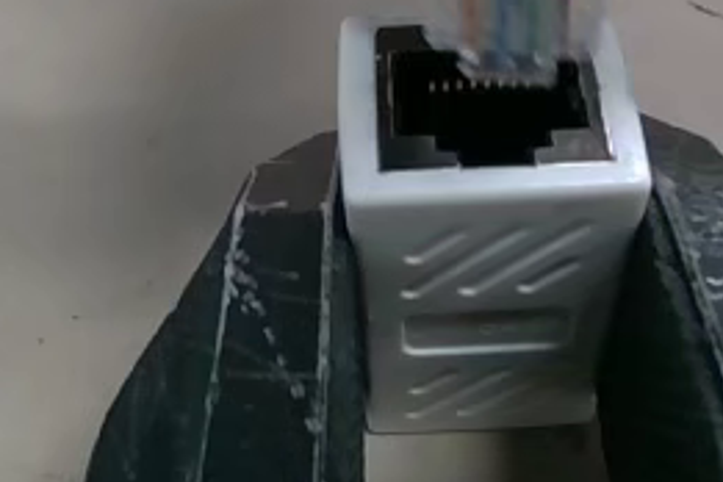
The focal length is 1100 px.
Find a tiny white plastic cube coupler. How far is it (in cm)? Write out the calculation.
Position in the image: (488, 267)
Endpoints: (347, 225), (638, 225)
Apparent span = 638 - 347 = 291 px
Actual span ≈ 2.0 cm
Depth = focal length · actual span / apparent span = 1100 · 2.0 / 291 = 7.6 cm
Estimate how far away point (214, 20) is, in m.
0.12
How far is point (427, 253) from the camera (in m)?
0.07
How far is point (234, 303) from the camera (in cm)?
6.8
